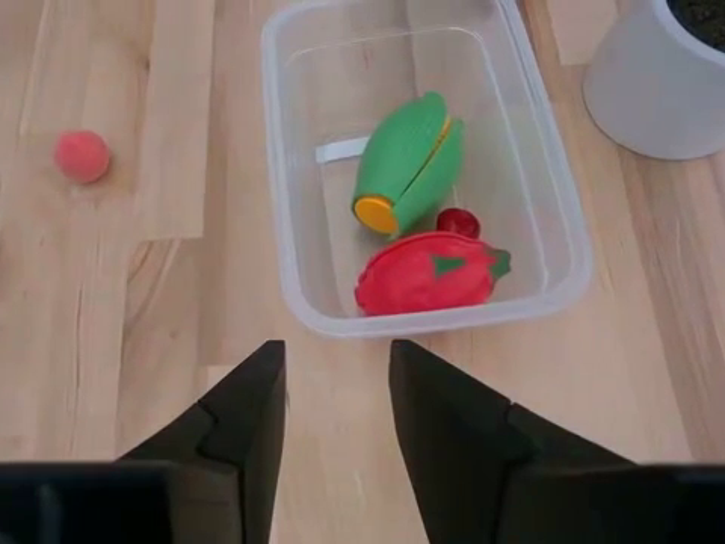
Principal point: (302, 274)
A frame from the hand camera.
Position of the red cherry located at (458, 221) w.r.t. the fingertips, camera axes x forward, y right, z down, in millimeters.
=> (151, 73, -48)
